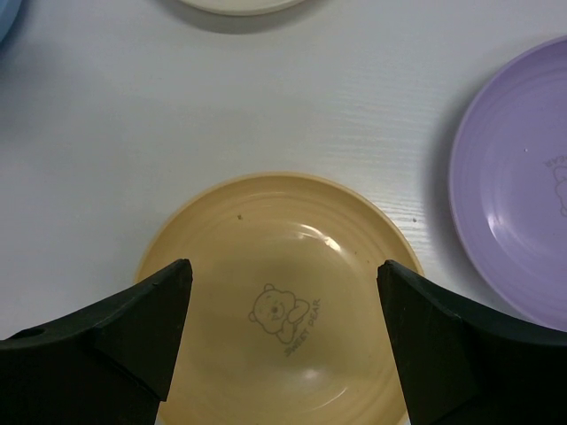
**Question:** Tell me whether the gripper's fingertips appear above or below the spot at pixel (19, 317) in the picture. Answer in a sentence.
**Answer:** In the picture, the gripper's fingertips are above the spot at pixel (19, 317).

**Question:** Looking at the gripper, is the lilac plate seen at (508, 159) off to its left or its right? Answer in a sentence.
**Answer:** Relative to my fingers, the lilac plate seen at (508, 159) is on my right.

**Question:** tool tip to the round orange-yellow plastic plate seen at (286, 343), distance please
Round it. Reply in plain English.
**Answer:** Distance from the fingertips to the round orange-yellow plastic plate seen at (286, 343): 11 cm.

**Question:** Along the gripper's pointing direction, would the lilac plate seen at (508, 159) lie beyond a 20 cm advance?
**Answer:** nope

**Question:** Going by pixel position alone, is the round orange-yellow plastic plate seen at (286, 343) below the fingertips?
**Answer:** Yep.

